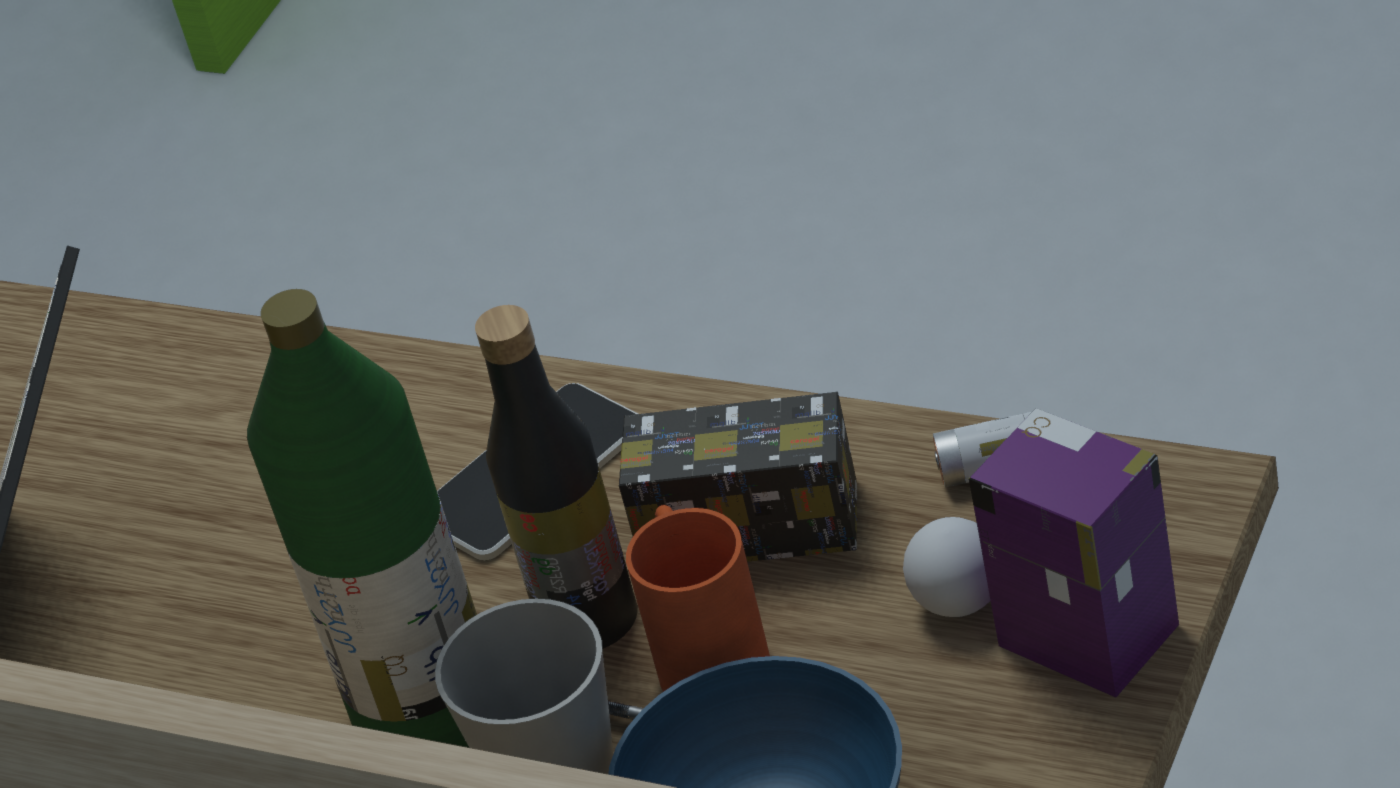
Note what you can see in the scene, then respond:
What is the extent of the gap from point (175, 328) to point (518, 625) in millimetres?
507

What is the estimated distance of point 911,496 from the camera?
2031 mm

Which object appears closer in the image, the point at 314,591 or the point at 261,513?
the point at 314,591

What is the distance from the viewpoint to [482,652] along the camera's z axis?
1873 mm

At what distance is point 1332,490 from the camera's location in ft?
9.654

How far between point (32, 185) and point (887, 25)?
924 millimetres

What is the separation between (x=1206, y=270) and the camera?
10.450ft

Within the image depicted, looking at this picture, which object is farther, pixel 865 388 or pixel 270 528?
pixel 865 388

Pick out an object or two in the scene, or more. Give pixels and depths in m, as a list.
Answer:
- ball [947, 568]: 1.913 m
- bottle [358, 521]: 1.812 m

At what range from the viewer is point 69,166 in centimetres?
364.5

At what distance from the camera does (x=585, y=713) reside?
182.1cm

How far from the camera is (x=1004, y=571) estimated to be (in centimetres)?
187.4

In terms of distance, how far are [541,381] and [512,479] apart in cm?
6.1

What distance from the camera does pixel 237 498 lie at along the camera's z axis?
84.28 inches

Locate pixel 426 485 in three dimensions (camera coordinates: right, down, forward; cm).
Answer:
(-14.8, 4.9, 184.1)

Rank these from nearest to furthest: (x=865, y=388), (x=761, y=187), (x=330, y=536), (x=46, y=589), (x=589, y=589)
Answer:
(x=330, y=536) < (x=589, y=589) < (x=46, y=589) < (x=865, y=388) < (x=761, y=187)

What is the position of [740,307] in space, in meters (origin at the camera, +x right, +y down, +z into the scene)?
(0.039, -0.083, 3.269)

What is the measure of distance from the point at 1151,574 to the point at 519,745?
1.176ft
